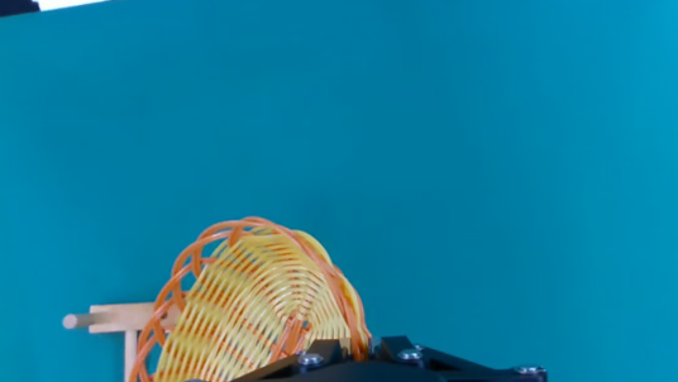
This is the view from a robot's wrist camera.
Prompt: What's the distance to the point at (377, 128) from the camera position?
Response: about 55.5 centimetres

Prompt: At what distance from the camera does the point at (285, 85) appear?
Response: about 55.2 centimetres

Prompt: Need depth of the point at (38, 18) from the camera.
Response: about 53.4 centimetres

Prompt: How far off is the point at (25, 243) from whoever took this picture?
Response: about 49.5 centimetres

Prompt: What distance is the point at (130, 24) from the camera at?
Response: about 54.4 centimetres

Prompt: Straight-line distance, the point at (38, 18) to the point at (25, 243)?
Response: about 20.4 centimetres

